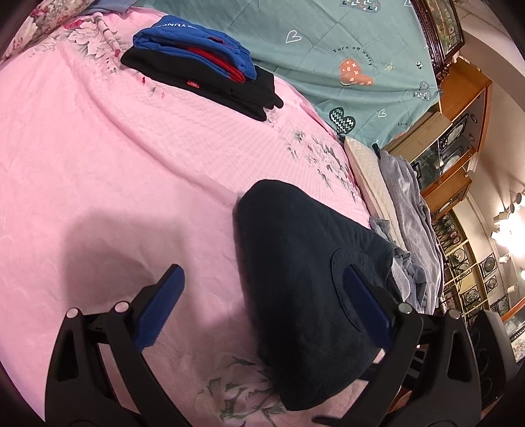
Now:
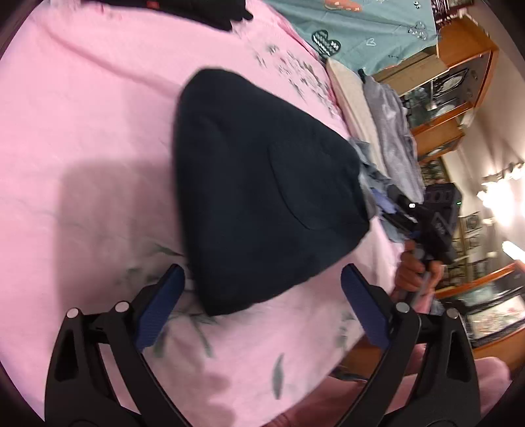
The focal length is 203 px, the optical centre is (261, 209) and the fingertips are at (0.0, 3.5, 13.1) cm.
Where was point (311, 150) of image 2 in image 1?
[355, 254]
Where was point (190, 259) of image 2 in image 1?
[265, 367]
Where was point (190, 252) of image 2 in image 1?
[266, 363]
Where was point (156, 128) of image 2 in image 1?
[218, 240]
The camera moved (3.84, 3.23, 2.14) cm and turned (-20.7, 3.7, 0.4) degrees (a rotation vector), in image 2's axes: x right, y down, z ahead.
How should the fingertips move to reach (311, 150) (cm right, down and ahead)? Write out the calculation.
In image 1: (355, 254)
Lens distortion: too large to triangulate
Depth: about 18.1 cm
Right of the camera: about 4.6 cm
Down from the camera: about -5.6 cm
From the fingertips = (right, down, depth) - fingertips = (4.6, -5.6, 18.1) - (0.0, 3.5, 13.1) = (4.6, -9.1, 5.0) cm
If I closed now, would that point be between the fingertips? no
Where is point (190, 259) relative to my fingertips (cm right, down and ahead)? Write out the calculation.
In image 1: (265, 367)
Lens distortion: too large to triangulate
Depth: about 11.3 cm
Right of the camera: about -4.2 cm
Down from the camera: about 3.0 cm
From the fingertips = (right, down, depth) - fingertips = (-4.2, 3.0, 11.3) - (0.0, 3.5, 13.1) = (-4.2, -0.5, -1.8) cm
If I closed now, would that point be between the fingertips? maybe
